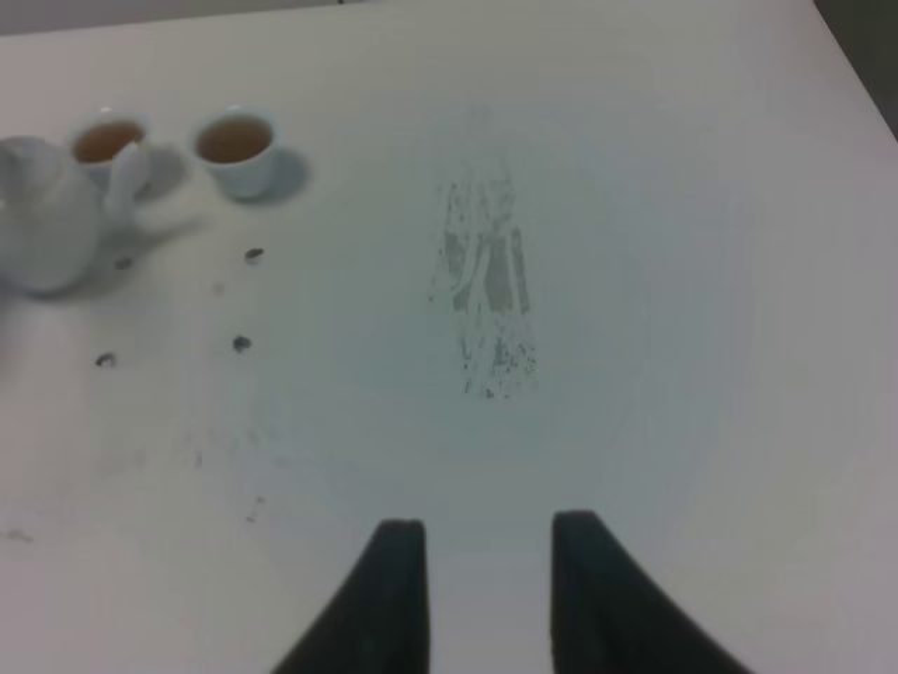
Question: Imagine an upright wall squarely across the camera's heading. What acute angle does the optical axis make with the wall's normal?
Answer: 50°

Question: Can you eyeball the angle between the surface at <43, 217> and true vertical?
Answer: 10°

